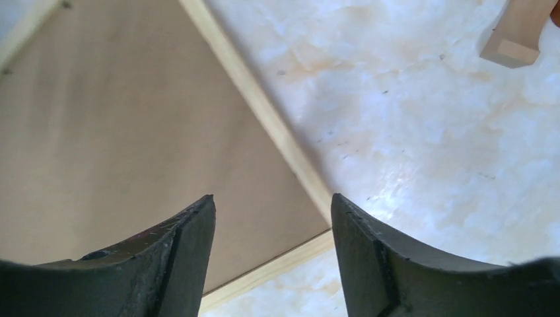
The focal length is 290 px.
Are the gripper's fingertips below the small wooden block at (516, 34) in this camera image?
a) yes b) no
a
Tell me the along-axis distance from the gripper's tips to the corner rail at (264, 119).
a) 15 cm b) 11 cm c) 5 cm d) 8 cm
b
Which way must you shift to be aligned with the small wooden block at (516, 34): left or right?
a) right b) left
a
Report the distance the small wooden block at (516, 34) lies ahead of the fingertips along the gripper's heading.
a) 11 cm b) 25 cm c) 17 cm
a
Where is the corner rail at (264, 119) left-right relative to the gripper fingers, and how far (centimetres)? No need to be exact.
Left by 1 cm.
